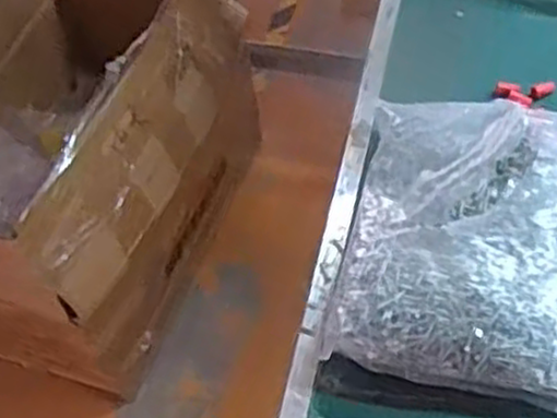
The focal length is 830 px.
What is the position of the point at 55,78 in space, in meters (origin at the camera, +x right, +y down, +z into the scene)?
(-0.425, -0.249, 1.637)

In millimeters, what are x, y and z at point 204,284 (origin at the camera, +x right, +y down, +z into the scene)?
(-140, 146, 1594)

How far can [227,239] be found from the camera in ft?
5.486

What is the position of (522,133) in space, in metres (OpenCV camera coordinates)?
(0.194, -0.060, 0.648)

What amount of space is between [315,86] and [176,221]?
65.7 cm

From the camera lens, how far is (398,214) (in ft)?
2.197

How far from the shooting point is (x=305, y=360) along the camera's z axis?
2.107 ft

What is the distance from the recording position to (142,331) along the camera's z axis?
138.2cm

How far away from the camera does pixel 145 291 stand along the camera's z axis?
1.356 meters

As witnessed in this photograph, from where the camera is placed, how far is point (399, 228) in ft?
2.169

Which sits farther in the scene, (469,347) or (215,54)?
(215,54)

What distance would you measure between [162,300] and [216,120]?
31.9cm

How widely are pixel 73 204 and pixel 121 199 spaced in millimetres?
88

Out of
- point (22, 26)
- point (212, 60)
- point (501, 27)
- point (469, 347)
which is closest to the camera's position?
point (469, 347)

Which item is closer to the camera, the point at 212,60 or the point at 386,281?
the point at 386,281

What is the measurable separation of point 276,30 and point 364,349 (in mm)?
1397

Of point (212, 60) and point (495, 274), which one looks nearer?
point (495, 274)

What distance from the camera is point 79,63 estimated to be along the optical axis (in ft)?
5.599

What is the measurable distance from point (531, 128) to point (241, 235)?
1071mm

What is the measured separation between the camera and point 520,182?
63.9 cm

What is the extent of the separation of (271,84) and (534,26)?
1.072 metres

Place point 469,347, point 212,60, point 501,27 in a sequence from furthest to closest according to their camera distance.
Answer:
point 212,60, point 501,27, point 469,347

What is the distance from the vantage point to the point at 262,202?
1769mm
